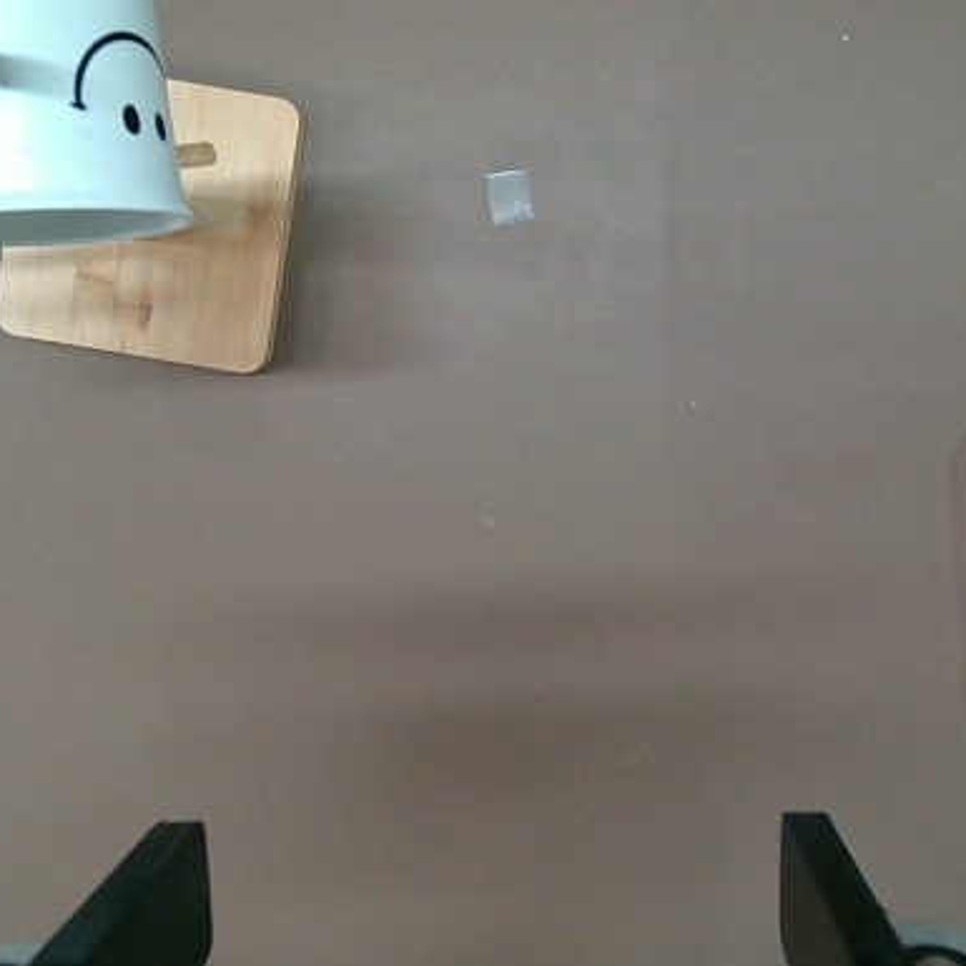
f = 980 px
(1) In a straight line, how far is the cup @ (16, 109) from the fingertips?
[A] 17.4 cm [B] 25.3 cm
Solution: B
